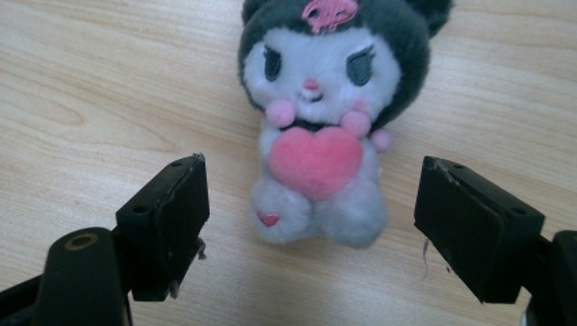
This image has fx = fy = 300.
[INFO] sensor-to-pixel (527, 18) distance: 14.7 centimeters
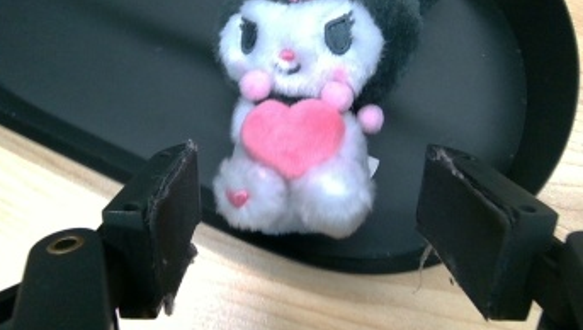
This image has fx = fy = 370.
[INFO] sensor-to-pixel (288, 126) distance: 11.0 centimeters
